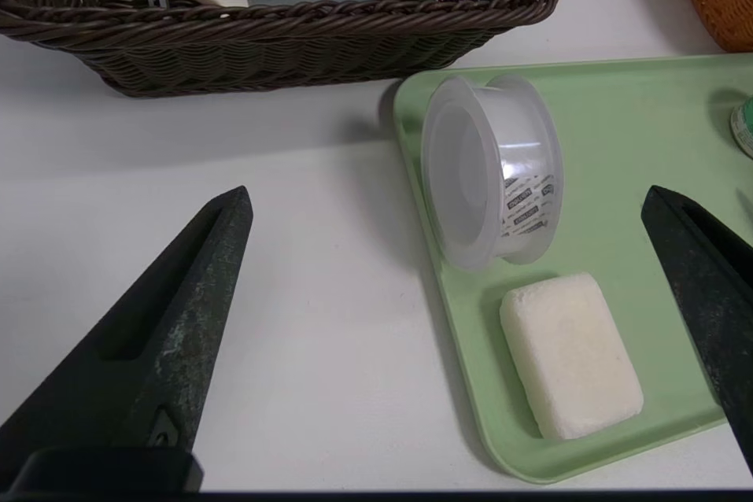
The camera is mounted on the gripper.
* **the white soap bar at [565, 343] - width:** 6.2 cm
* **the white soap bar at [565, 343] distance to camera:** 28.3 cm
